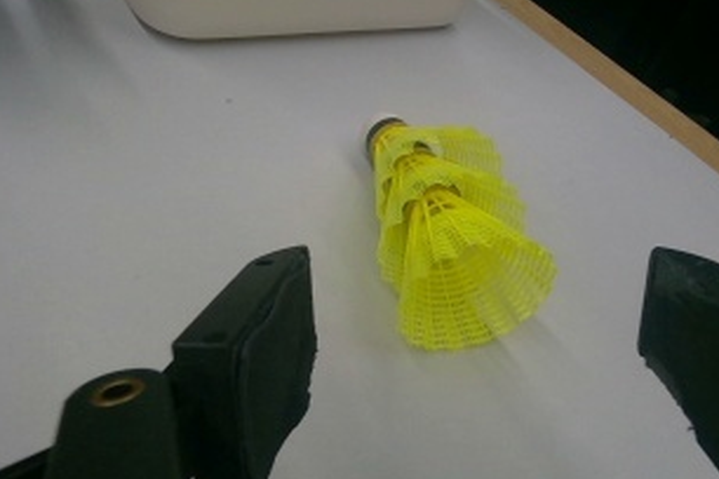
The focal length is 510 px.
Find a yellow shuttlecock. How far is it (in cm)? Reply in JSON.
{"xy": [466, 271], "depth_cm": 22.7}
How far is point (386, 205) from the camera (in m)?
0.22
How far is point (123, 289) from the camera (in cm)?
19.2
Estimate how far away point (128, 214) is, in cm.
21.5
